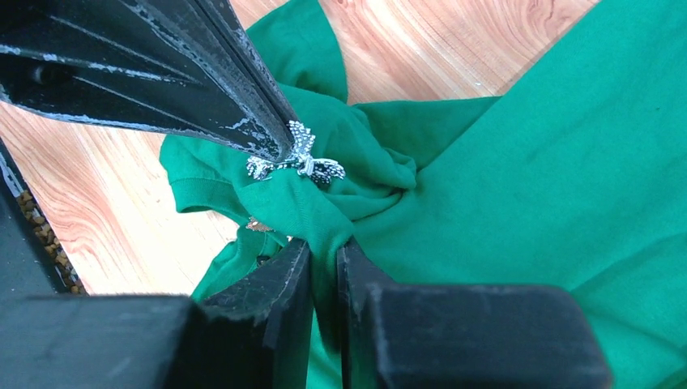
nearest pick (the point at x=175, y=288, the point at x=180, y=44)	The point at x=180, y=44
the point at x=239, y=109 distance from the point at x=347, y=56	5.9 in
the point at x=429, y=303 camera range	1.3 in
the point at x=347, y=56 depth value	9.2 in
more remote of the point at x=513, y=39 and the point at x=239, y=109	The point at x=513, y=39
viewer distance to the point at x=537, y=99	7.4 in
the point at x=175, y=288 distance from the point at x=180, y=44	7.7 in
